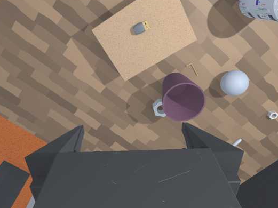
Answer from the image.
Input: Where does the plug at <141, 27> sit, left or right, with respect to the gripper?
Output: right
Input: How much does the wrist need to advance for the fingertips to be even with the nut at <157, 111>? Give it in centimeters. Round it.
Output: 33 centimeters
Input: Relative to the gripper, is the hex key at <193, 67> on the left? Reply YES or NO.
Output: NO
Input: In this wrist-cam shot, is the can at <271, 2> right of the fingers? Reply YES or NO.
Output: YES
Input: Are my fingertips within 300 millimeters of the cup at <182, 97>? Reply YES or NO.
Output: NO
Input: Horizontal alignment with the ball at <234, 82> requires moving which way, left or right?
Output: right
